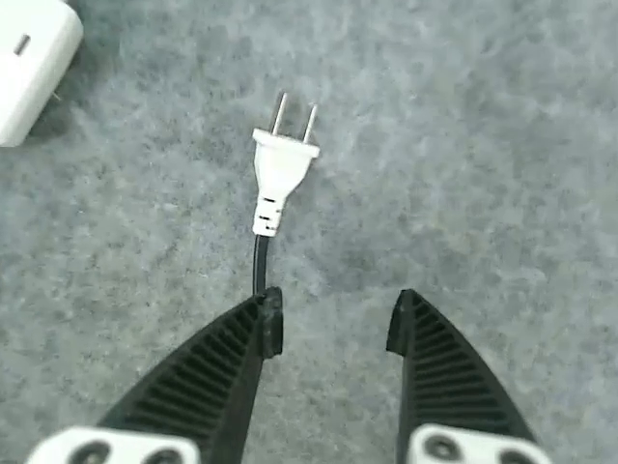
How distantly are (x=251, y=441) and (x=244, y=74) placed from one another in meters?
0.15

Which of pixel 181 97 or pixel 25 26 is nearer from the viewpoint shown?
pixel 25 26

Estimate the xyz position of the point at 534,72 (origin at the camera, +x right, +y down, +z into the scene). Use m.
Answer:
(0.091, -0.067, 0.184)

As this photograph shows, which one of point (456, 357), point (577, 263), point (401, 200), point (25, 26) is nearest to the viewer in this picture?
point (456, 357)

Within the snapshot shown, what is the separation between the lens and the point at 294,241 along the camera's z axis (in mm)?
176

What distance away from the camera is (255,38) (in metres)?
0.16

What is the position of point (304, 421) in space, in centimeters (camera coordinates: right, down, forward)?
(-0.6, 8.4, 19.3)

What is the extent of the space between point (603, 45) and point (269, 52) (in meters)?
0.14

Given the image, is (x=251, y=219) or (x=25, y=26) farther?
(x=251, y=219)

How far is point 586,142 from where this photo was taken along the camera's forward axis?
19.6cm

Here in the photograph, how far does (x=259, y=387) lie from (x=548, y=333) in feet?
0.46

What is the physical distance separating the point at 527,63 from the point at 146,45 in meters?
0.15

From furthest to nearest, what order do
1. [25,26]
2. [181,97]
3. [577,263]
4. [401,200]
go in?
[577,263]
[401,200]
[181,97]
[25,26]

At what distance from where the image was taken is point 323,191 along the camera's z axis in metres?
0.17

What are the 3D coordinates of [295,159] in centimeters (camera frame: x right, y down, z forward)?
(-0.8, -2.7, 16.0)

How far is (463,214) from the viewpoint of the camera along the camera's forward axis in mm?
189

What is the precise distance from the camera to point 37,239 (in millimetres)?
157

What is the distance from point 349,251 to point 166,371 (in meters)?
0.10

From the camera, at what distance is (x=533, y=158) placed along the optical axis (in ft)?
0.63

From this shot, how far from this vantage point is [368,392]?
0.645 feet

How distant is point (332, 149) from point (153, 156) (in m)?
0.07

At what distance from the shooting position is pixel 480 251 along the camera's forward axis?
19.4 centimetres

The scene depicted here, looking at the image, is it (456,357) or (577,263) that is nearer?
(456,357)
